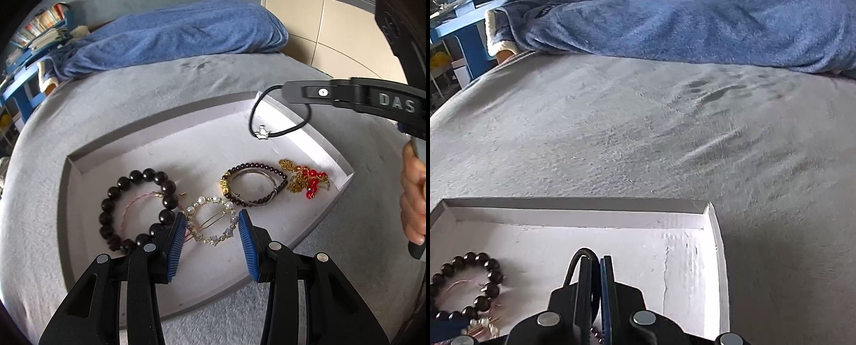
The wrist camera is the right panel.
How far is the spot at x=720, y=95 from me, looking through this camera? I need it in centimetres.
48.1 cm
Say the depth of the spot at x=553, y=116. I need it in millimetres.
465 mm
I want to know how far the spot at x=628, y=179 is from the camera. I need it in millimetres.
319 mm
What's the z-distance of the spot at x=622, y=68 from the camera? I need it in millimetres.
664 mm
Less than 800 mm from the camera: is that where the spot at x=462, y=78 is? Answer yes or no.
No
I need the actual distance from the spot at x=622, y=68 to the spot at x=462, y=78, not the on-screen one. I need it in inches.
61.5 in
